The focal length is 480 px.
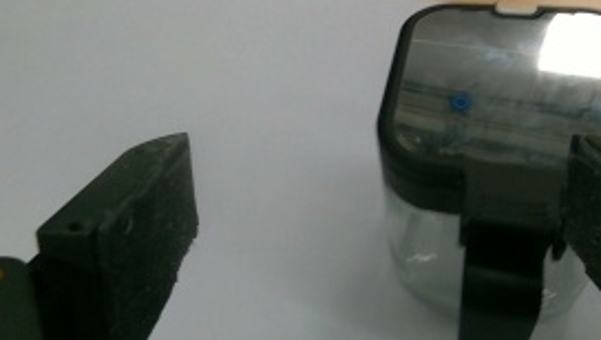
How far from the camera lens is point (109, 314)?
7.0 centimetres

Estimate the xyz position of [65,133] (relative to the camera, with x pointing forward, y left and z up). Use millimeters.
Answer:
(286, 134, 21)

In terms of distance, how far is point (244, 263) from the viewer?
0.702 feet

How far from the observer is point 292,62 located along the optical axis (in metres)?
0.29

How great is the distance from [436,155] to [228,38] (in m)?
0.22

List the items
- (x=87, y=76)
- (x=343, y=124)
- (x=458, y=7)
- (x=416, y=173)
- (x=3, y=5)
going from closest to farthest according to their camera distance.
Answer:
1. (x=416, y=173)
2. (x=458, y=7)
3. (x=343, y=124)
4. (x=87, y=76)
5. (x=3, y=5)

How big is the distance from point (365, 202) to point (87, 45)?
0.768 ft

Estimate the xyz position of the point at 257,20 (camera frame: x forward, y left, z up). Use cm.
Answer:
(32.0, 2.8, 10.0)

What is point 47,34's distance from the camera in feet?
1.16

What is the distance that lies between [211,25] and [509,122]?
0.808ft

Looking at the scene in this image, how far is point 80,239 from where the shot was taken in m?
0.07

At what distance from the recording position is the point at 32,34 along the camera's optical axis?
357mm

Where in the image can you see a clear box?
(515, 144)

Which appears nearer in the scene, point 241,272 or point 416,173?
point 416,173

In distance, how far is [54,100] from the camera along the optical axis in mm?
306

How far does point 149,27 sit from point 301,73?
127mm

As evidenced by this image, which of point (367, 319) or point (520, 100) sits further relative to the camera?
point (367, 319)

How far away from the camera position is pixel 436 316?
0.18 meters
